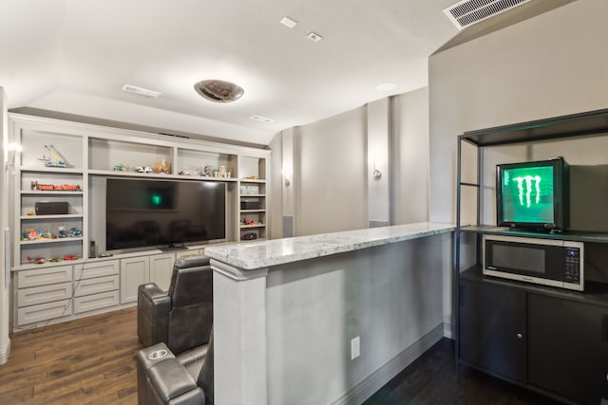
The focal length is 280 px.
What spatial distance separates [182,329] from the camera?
2.47 meters

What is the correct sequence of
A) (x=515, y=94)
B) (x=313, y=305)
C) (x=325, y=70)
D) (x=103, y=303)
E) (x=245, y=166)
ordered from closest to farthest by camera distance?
1. (x=313, y=305)
2. (x=515, y=94)
3. (x=325, y=70)
4. (x=103, y=303)
5. (x=245, y=166)

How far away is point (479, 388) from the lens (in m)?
1.88

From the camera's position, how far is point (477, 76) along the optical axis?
2.49 metres

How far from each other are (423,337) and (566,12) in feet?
8.84

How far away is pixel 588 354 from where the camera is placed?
156cm

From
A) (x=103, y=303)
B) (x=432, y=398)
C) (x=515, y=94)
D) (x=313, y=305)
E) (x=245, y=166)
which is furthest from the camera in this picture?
(x=245, y=166)

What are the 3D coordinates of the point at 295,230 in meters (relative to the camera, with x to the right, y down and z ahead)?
(-0.16, 0.55, 5.37)

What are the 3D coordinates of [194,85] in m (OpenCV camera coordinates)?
(-1.31, -1.39, 3.31)

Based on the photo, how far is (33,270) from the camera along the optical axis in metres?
3.27

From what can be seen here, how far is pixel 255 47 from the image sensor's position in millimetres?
2605

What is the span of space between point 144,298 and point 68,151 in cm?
262

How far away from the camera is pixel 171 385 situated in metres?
1.25

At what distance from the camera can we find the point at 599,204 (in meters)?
1.89

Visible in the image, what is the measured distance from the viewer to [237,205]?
534 cm

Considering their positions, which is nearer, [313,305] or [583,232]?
[313,305]

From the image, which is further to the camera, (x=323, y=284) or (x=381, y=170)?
(x=381, y=170)

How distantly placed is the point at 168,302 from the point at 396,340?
1.89 metres

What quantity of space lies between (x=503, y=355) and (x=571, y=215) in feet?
3.60

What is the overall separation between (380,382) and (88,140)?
4597mm

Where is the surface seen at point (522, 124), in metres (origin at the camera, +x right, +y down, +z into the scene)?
(1.37, -0.49, 1.74)

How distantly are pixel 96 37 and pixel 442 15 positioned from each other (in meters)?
2.87

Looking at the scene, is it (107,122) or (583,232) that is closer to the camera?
(583,232)
